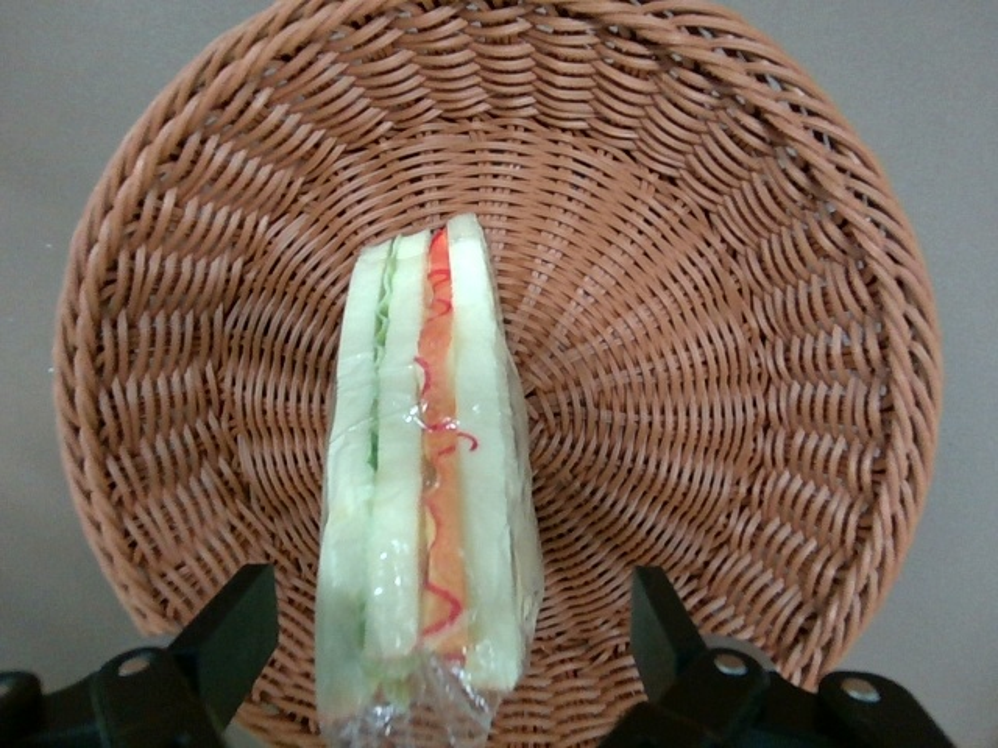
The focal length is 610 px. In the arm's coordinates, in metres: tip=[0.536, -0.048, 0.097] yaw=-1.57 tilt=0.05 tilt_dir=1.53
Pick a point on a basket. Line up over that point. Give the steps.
Basket: pixel (735, 326)
Where the gripper would land: (458, 575)
Error right in the image ≈ 0.098 m
Error up in the image ≈ 0.061 m
Image right, in the arm's axes = (cos(yaw), sin(yaw)) = (cos(-1.57), sin(-1.57)) = (0.001, -1.000)
Image up, in the arm's axes = (-sin(yaw), cos(yaw)) = (1.000, 0.001)
Move = error right × image right + error up × image up = 0.098 × (0.001, -1.000) + 0.061 × (1.000, 0.001) = (0.061, -0.098) m
Target = tip + move = (0.536, -0.048) + (0.061, -0.098) = (0.597, -0.146) m
Distance to move = √(0.061² + (-0.098)²) = 0.115 m
Already lined up (within 0.02 m)? 0.115 ≥ 0.02, so no
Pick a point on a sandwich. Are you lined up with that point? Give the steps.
Sandwich: pixel (426, 499)
Where the gripper would land: (458, 575)
Error right in the image ≈ -0.007 m
Error up in the image ≈ 0.025 m
Image right, in the arm's axes = (cos(yaw), sin(yaw)) = (cos(-1.57), sin(-1.57)) = (0.001, -1.000)
Image up, in the arm's axes = (-sin(yaw), cos(yaw)) = (1.000, 0.001)
Move = error right × image right + error up × image up = -0.007 × (0.001, -1.000) + 0.025 × (1.000, 0.001) = (0.025, 0.007) m
Target = tip + move = (0.536, -0.048) + (0.025, 0.007) = (0.561, -0.041) m
Distance to move = √(0.025² + 0.007²) = 0.026 m
Lined up (within 0.02 m)? 0.026 ≥ 0.02, so no
